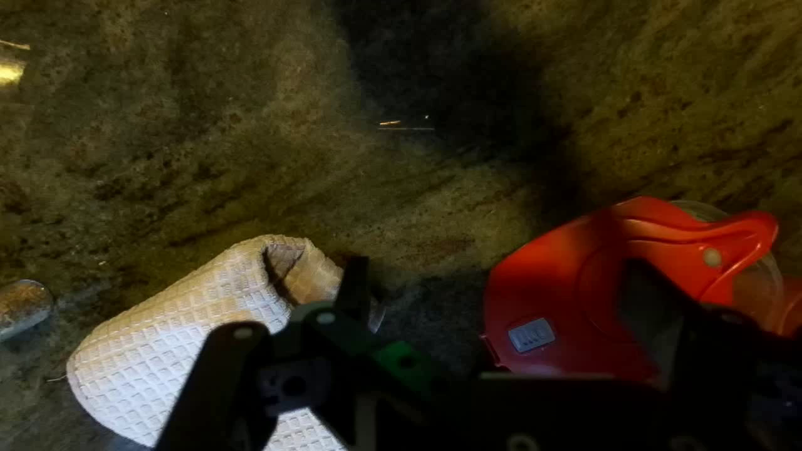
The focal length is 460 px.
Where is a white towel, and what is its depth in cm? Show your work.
Position in the image: (129, 364)
Edges: (90, 414), (306, 239)
Size in pixels = √((306 − 90)² + (414 − 239)²) = 278 px
Real size ≈ 23.9 cm
Depth = focal length × real size / size in pixels = 460 × 23.9 / 278 = 39.5 cm
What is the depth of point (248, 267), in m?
0.37
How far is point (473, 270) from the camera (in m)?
0.45
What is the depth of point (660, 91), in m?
0.43
